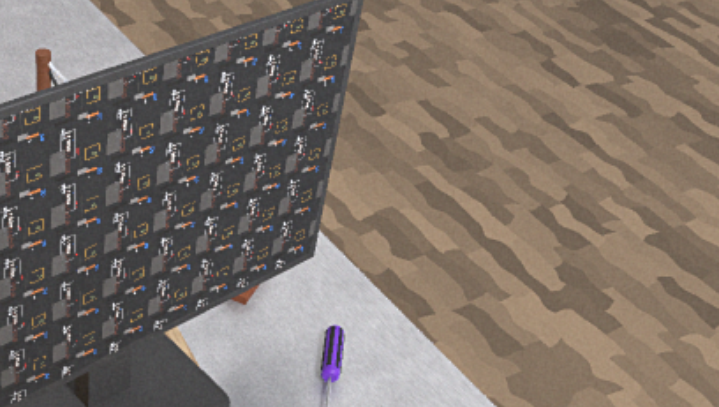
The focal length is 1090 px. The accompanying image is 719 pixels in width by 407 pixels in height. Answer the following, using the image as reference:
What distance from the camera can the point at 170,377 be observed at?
3.929 ft

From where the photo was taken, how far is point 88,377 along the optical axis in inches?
43.77

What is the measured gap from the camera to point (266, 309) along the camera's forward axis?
1326 mm

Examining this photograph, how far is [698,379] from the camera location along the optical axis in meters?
2.64

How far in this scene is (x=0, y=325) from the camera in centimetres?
95.4

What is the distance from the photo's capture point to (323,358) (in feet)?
4.12

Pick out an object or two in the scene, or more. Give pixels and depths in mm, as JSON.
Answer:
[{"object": "screwdriver", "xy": [332, 362], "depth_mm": 1246}, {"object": "monitor", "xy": [71, 249], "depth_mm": 968}]

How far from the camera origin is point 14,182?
0.87 meters
